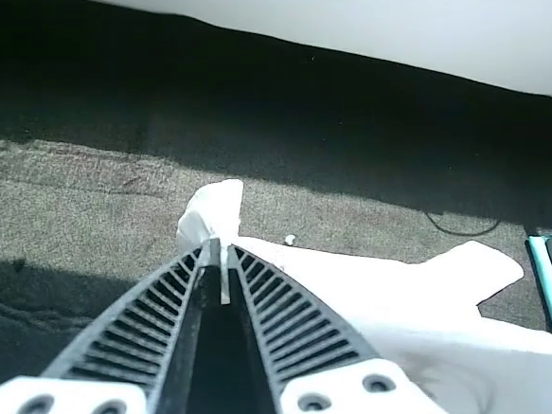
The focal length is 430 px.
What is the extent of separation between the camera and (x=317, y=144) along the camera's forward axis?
1.373 feet

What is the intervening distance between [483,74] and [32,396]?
0.473 metres

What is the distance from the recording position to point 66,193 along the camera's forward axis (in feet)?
1.214

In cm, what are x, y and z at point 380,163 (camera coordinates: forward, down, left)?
(42.0, -4.2, -10.1)

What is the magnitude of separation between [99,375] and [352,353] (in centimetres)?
4.8

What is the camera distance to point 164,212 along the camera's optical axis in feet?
1.229

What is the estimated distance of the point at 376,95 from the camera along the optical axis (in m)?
0.451

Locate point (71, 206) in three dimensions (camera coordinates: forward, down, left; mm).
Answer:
(367, -1, 177)

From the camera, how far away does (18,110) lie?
38.9cm

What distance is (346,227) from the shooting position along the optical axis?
391 mm

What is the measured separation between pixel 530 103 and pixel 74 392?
20.76 inches

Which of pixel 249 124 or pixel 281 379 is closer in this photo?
pixel 281 379

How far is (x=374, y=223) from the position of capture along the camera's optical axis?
0.396m

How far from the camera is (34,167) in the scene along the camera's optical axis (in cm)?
37.3

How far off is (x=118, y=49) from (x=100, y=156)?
0.122 metres

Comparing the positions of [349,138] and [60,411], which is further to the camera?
[349,138]

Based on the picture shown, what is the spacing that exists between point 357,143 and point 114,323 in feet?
1.189

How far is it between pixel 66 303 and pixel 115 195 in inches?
3.80

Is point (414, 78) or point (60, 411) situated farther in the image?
point (414, 78)

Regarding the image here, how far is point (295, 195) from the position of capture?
0.396 metres

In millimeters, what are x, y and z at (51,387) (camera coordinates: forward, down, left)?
(71, 30, 37)
